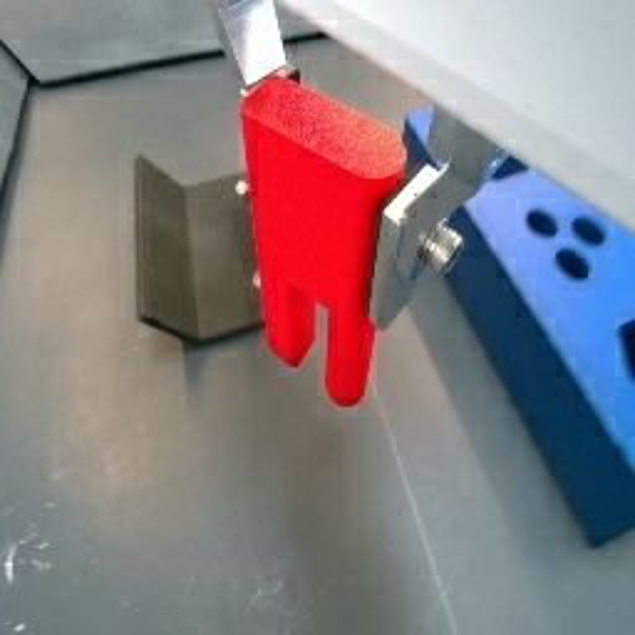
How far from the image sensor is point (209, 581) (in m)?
0.19

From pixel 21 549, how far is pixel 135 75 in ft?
1.18

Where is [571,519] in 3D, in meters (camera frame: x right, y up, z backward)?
(0.138, -0.080, -0.202)

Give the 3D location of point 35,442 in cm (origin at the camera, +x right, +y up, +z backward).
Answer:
(-16.2, -5.6, -22.7)

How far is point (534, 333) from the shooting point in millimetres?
205

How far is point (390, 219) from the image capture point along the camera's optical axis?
0.10 m

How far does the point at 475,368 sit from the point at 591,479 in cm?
7.5

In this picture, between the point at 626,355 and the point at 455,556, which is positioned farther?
the point at 626,355

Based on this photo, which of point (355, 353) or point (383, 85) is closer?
point (355, 353)

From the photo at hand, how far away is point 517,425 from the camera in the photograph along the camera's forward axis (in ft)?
0.74

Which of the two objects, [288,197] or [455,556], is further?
[455,556]

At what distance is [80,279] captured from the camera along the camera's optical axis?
0.931ft

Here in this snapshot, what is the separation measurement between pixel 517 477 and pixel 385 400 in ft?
0.26

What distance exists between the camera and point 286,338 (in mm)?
179

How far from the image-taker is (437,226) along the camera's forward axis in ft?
0.35

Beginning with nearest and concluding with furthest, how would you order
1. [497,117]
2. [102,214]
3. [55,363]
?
[497,117], [55,363], [102,214]

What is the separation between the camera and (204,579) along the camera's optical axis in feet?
0.63

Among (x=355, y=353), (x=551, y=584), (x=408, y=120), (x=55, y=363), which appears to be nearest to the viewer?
(x=355, y=353)

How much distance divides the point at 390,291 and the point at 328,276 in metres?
0.02

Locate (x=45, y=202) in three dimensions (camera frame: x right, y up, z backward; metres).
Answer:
(-0.223, 0.073, -0.324)

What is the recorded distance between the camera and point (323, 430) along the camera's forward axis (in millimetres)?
228

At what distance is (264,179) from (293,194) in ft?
0.04

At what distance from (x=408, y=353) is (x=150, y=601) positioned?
7.01 inches
